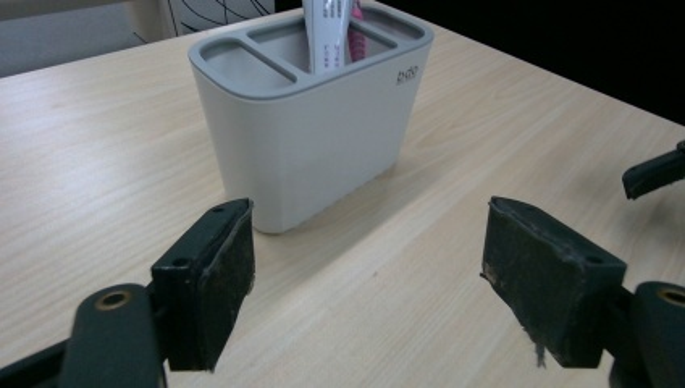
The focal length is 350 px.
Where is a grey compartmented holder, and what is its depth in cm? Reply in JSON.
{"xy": [312, 122], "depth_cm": 18.5}
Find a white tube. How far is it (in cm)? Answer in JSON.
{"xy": [325, 31], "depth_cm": 21.7}
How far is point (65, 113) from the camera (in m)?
0.320
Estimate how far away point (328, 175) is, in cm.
23.0
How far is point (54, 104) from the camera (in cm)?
32.9
